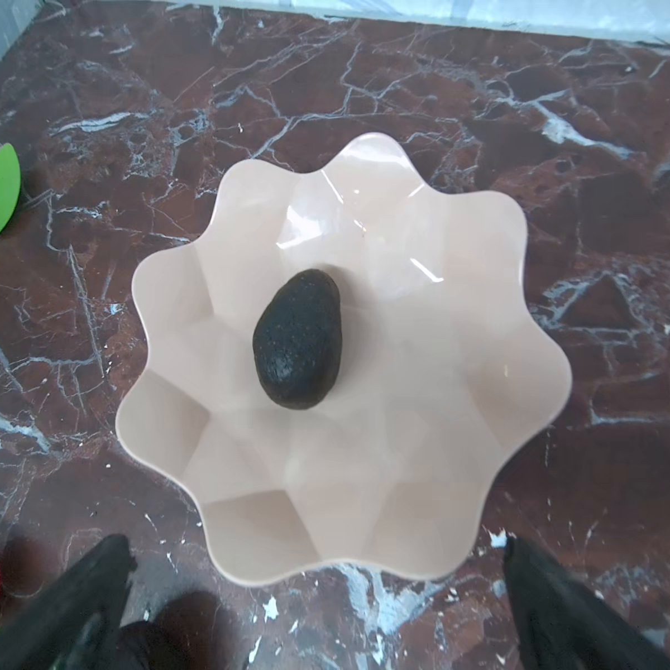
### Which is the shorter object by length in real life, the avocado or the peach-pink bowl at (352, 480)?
the avocado

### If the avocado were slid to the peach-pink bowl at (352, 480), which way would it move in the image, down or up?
down

